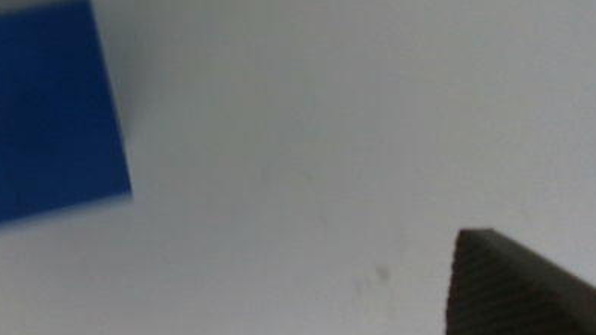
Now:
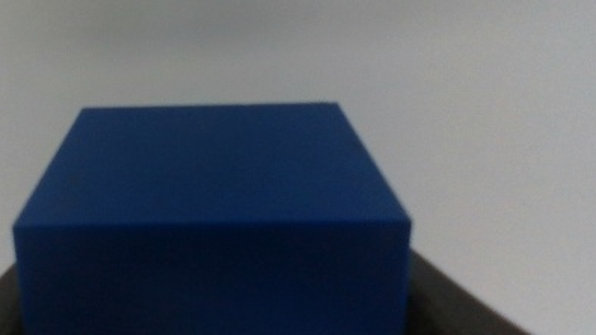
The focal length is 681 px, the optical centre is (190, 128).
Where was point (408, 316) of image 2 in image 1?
on the gripper
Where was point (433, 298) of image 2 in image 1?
on the gripper
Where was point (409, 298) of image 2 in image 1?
on the gripper
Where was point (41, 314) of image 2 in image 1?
on the gripper
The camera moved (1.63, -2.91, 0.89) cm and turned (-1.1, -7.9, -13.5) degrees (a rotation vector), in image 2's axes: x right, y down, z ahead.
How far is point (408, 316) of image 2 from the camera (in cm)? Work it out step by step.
In image 1: it moves with the camera, so can't triangulate
Depth ≈ 9.1 cm
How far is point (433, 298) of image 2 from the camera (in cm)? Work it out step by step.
In image 1: it moves with the camera, so can't triangulate
Depth ≈ 9.1 cm
